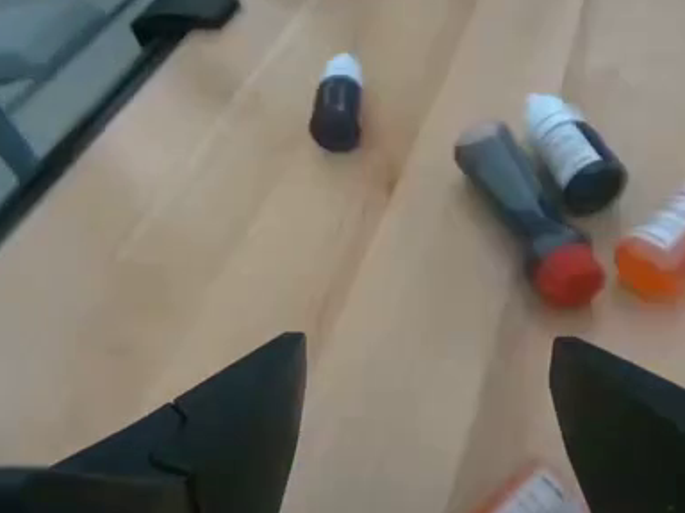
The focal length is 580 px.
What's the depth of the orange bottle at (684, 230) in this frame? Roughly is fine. 0.14 meters
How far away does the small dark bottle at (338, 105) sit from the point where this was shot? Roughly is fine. 0.22 meters
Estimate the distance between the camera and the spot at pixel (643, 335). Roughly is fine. 0.14 meters
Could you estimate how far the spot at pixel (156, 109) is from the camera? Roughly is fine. 0.28 meters
